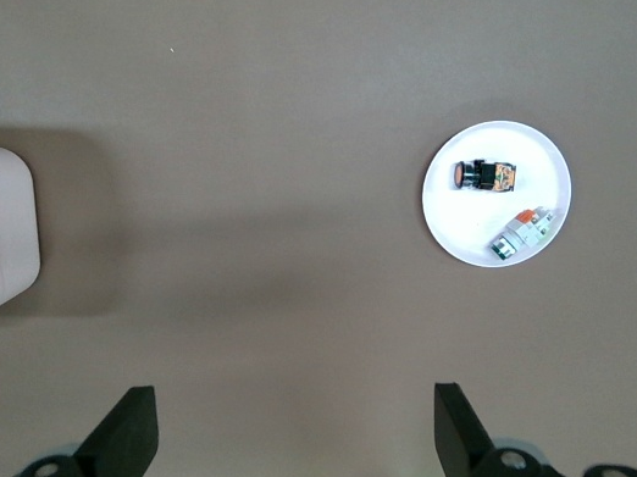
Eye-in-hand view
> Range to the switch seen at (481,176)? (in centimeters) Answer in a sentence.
In this image, the depth of the switch seen at (481,176) is roughly 57.1 cm.
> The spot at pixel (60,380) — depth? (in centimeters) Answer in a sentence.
The camera is separated from the spot at pixel (60,380) by 68.9 cm.
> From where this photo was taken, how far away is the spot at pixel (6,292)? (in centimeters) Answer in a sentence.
From the lens, the spot at pixel (6,292) is about 56.7 cm away.
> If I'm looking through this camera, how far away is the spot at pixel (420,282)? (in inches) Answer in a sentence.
The spot at pixel (420,282) is at a depth of 24.9 in.
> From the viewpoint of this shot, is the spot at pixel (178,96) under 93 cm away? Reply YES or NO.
YES
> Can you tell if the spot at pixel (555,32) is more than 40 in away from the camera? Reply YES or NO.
NO
